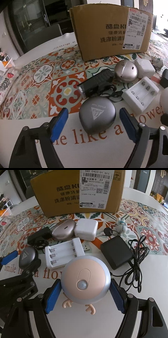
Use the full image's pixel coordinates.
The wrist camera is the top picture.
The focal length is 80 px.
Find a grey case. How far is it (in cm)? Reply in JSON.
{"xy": [97, 115], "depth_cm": 10.2}
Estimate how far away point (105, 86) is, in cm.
13.9
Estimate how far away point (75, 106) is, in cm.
14.3
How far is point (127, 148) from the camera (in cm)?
9.0
